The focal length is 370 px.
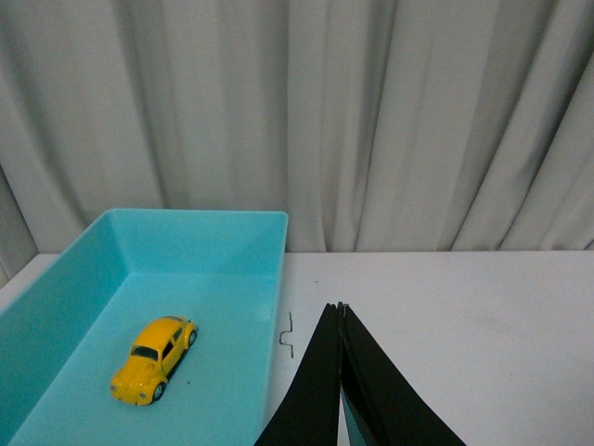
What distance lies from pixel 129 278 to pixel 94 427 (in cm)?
22.7

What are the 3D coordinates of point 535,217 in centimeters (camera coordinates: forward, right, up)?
(55.3, 36.0, 1.6)

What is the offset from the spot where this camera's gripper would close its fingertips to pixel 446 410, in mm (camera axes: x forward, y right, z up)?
(262, 140, -158)

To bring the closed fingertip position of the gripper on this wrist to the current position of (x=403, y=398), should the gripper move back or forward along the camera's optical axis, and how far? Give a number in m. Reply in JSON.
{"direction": "back", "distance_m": 0.035}

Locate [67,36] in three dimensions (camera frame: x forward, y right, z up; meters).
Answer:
(0.405, -0.253, 0.211)

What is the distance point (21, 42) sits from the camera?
0.414m

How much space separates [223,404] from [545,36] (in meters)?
0.515

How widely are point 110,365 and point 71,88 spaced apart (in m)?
0.326

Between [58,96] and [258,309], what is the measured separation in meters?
0.360

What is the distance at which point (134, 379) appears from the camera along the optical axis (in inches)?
13.58

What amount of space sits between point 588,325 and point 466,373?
196 mm

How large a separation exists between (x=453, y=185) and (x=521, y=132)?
103 millimetres

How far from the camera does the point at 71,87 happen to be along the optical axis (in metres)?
0.440

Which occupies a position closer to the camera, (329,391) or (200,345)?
(329,391)

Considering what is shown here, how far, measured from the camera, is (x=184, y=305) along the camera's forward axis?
0.480m

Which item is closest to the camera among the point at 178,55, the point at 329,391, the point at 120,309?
the point at 329,391

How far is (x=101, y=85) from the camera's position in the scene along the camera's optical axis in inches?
16.48

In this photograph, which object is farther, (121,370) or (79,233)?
(79,233)

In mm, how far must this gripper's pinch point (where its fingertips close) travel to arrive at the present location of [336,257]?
485

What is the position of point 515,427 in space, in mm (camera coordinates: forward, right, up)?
(349, 208, -189)

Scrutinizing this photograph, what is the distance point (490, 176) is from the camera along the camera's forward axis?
0.505m

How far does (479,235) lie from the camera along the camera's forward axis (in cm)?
58.2

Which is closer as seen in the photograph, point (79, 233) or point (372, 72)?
point (372, 72)

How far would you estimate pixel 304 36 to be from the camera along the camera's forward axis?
0.396 m

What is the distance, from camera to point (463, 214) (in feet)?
1.837

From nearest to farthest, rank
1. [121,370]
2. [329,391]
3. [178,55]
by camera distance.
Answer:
[329,391]
[121,370]
[178,55]

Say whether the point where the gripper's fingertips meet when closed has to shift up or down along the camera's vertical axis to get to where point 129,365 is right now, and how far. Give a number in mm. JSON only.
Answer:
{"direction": "down", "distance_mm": 111}
